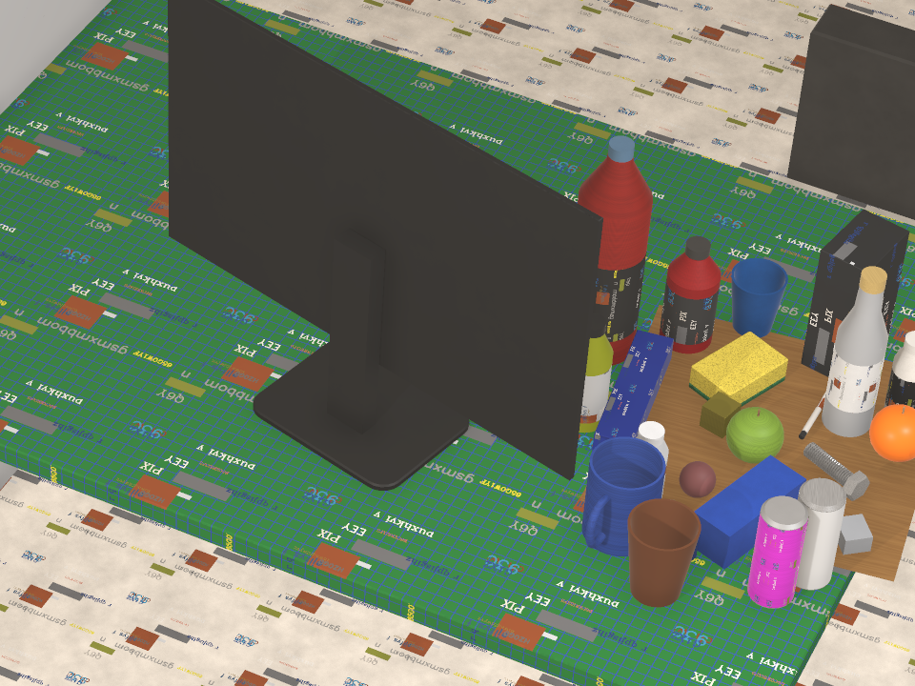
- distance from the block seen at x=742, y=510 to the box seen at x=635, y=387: 0.25 m
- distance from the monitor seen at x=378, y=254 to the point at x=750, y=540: 0.54 m
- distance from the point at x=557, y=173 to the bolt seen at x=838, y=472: 0.64 m
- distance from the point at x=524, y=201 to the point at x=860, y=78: 1.74 m
